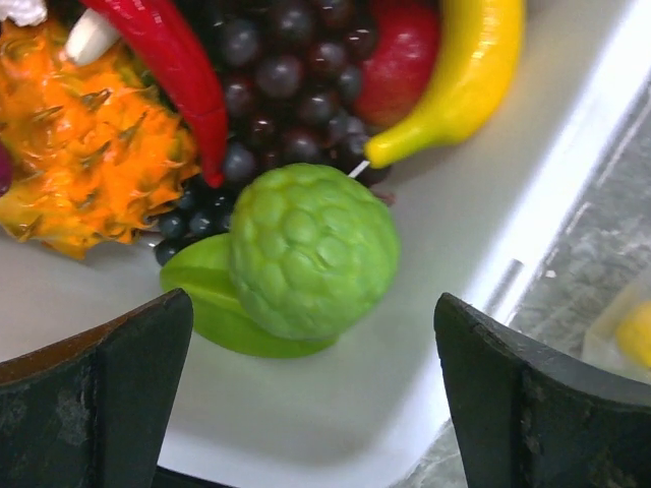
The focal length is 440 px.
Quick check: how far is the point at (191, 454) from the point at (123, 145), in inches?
4.8
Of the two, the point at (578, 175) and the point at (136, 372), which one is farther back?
point at (578, 175)
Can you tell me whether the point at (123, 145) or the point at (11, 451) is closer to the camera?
point at (11, 451)
